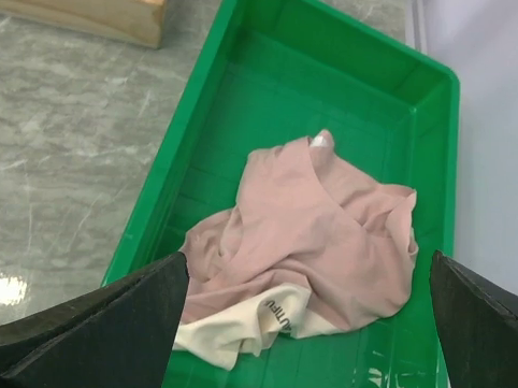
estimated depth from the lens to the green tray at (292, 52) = 0.443 m.
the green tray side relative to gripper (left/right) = Left.
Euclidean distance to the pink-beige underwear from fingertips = 0.205 m.
